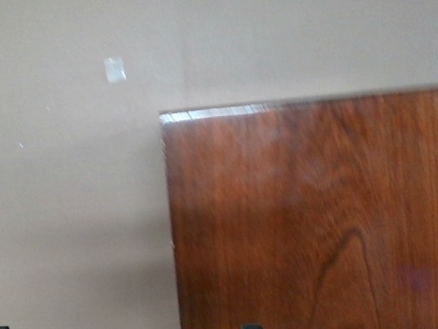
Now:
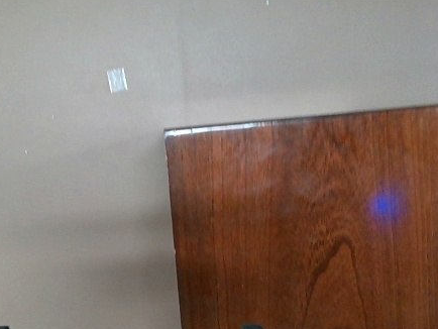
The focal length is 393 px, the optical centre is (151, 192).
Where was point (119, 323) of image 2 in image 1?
[118, 323]
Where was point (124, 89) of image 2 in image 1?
[122, 79]
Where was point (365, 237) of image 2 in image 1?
[377, 228]
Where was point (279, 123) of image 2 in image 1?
[283, 105]
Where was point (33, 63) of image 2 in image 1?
[28, 53]
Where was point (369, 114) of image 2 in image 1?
[380, 94]
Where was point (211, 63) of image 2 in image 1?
[212, 51]
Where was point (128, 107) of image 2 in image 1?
[126, 98]
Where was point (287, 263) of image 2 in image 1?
[292, 256]
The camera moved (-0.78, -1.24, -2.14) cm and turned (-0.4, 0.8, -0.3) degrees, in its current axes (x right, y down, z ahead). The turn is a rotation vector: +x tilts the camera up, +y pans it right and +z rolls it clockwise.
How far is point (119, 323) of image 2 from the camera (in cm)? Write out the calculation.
In image 1: (118, 323)
Lens distortion: small
With the camera's turn undone = (118, 323) rotated by (0.4, -0.8, 0.3) degrees = (112, 320)
Parallax in x = 112 - 119 = -7 px, too small to triangulate
Depth ≈ 60.0 cm
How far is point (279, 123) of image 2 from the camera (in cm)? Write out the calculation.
In image 1: (283, 105)
Lens distortion: small
With the camera's turn undone = (283, 105) rotated by (0.4, -0.8, 0.3) degrees = (278, 103)
Parallax in y = 103 - 123 = -20 px
Pixels from centre = 103 - 192 = -89 px
Depth = (focal length · move down - pixels from centre · move ahead) / parallax = (393 · (-1.24) - (-89) · (-2.14)) / (-20) = (-487.32 - 190.46) / (-20) = -677.78 / (-20) = 33.9 cm
